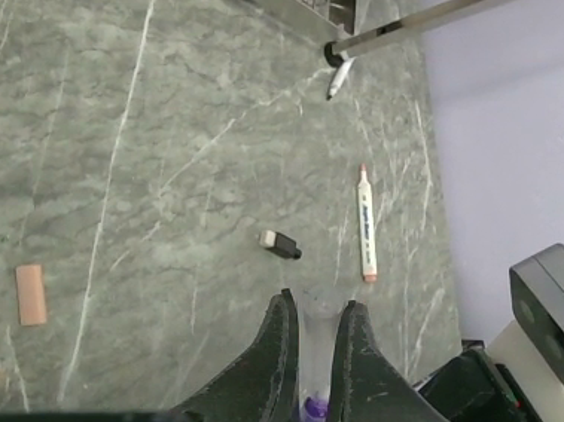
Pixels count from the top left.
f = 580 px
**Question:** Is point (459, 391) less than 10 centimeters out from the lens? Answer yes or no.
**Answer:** No.

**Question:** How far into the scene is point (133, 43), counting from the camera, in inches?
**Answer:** It's 15.1 inches away.

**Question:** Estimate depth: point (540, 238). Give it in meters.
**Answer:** About 0.675 meters.

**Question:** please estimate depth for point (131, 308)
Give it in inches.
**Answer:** That's 14.0 inches.

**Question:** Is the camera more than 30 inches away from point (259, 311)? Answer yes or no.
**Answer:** No.

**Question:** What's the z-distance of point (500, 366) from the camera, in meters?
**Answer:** It's 0.235 meters away.

